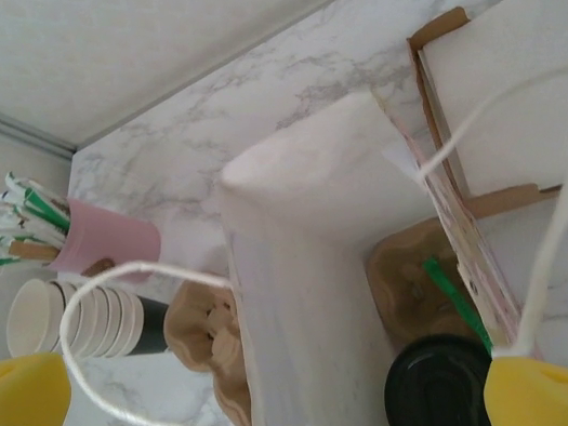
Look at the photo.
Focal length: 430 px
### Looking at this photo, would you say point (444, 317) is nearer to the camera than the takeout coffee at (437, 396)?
Nope

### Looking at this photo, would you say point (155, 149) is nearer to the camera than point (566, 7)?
Nope

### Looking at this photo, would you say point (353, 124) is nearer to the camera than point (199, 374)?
Yep

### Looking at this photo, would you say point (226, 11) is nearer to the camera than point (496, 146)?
Nope

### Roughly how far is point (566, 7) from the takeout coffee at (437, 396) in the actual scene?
approx 37.5 cm

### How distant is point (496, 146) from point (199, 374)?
~45.3 cm

